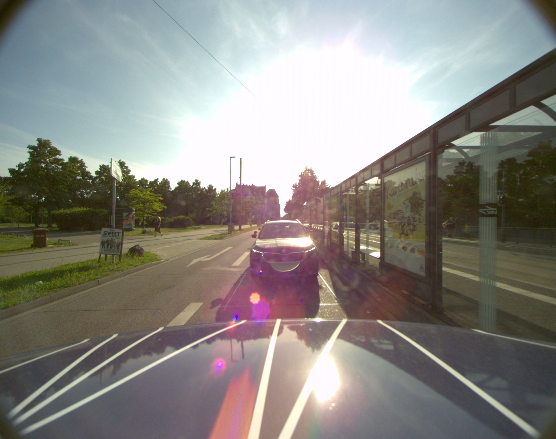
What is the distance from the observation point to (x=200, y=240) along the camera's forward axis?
15.6 meters

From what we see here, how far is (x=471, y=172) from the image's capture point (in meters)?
4.09

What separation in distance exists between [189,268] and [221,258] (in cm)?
186

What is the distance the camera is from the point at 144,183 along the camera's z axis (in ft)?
139

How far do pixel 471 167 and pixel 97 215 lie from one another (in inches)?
1264

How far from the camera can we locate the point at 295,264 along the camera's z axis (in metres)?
4.54

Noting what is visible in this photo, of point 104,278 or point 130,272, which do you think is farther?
point 130,272

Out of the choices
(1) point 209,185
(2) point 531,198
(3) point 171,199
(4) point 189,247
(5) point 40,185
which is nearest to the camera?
(4) point 189,247

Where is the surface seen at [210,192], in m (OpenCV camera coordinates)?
(-21.14, -8.90, 60.22)

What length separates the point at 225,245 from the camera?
44.2 feet

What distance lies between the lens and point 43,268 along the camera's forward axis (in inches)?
248

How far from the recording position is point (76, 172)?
3388 cm

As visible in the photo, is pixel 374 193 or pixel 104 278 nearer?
pixel 104 278

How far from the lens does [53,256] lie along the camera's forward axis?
820cm

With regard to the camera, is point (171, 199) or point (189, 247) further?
point (171, 199)

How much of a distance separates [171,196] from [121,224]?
1203 inches

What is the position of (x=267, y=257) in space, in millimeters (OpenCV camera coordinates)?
(-267, 831, 4492)

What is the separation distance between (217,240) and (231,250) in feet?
19.5

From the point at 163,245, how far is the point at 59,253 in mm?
4336

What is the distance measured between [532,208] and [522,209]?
0.87m

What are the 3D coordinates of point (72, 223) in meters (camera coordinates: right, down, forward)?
(-23.83, 0.26, 22.47)

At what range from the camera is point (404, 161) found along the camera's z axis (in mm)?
3295

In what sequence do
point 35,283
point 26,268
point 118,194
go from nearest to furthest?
1. point 35,283
2. point 26,268
3. point 118,194
